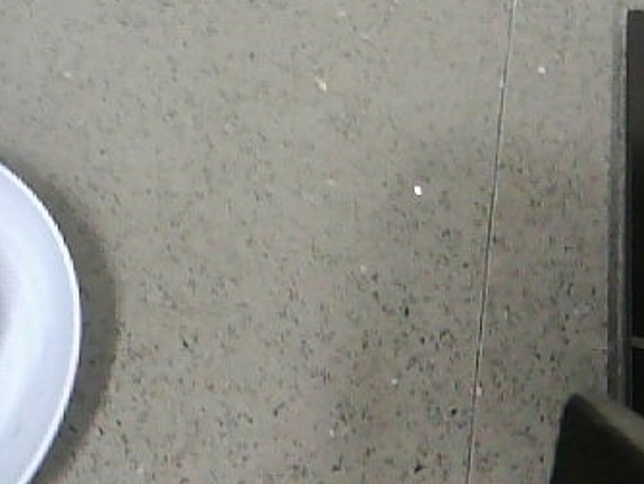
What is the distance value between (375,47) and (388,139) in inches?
2.46

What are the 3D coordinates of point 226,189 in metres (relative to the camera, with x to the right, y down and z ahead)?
(-0.045, -0.025, 0.450)

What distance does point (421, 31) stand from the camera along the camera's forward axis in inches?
20.22

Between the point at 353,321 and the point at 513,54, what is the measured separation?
0.18 meters

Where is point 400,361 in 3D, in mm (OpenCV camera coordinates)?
(33, 51, 408)

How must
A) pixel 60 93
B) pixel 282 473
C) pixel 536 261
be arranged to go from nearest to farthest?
pixel 282 473, pixel 536 261, pixel 60 93

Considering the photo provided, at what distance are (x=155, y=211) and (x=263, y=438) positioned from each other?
0.12m

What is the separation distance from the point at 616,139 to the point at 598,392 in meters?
0.14

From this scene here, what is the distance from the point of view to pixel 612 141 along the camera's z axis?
1.582 ft

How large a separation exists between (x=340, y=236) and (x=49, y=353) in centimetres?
14.1

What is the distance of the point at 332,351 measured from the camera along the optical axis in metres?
0.41

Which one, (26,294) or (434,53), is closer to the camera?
(26,294)

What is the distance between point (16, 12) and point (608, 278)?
1.083ft

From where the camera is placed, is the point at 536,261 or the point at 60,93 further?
the point at 60,93

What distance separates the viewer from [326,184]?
0.46 meters

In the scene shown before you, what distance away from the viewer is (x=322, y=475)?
0.38m

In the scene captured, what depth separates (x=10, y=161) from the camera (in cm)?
44.9

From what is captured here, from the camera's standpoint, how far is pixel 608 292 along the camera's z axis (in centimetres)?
43.5

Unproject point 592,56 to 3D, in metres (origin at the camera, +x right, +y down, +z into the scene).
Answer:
(0.143, -0.098, 0.512)

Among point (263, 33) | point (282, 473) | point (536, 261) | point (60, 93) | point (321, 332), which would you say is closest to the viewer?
point (282, 473)

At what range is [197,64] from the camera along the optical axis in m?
0.49

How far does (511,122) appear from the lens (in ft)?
1.59

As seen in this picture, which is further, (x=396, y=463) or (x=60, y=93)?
(x=60, y=93)
